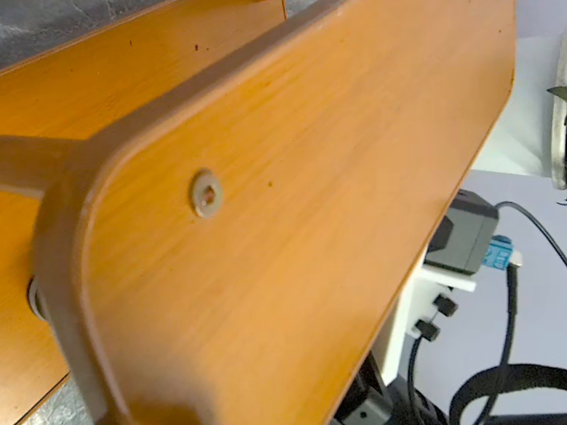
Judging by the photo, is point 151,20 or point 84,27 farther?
point 151,20

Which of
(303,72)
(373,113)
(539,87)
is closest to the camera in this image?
(303,72)

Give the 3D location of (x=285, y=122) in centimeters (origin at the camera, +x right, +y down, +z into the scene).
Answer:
(-0.1, -1.8, 10.7)

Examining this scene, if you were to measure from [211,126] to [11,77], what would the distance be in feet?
0.477

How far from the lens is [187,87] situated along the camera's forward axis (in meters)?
0.088

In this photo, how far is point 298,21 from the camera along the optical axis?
0.389 ft

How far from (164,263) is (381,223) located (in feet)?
0.329

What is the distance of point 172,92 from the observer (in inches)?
3.38

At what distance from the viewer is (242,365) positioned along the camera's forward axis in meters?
0.101

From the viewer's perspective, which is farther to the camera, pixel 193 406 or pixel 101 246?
pixel 193 406

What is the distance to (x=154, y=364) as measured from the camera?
78 mm

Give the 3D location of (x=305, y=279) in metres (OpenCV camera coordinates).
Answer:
(0.004, 0.015, 0.123)

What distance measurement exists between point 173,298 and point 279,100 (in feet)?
0.149

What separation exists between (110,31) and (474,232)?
7.59 inches

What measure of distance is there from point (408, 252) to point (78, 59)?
6.25 inches

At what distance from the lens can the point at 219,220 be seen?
0.295ft

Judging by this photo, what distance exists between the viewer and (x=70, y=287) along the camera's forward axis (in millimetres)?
63

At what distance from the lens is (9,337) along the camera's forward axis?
0.191 m

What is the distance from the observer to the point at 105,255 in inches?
2.62

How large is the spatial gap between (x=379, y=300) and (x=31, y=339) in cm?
14.4

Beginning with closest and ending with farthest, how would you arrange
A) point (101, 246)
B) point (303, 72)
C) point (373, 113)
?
point (101, 246), point (303, 72), point (373, 113)

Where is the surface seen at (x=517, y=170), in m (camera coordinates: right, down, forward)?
(0.236, -0.045, 0.612)

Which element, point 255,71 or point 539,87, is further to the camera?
point 539,87
